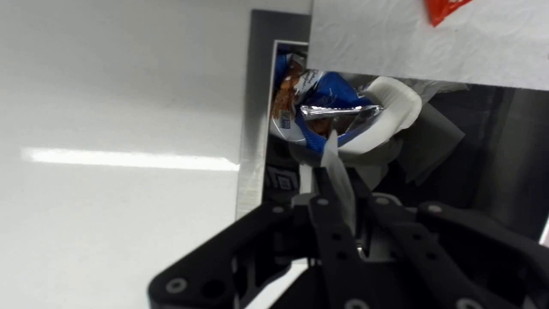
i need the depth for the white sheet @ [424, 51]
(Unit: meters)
It's roughly 0.216 meters from the lens.

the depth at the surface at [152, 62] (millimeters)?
Its depth is about 202 millimeters.

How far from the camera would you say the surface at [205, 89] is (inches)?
Depth: 8.3 inches.

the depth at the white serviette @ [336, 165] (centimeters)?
It's about 16.7 centimeters away.

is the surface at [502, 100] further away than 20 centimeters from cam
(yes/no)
yes

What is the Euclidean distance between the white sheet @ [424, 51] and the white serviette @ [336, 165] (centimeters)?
Approximately 11.4 centimeters.

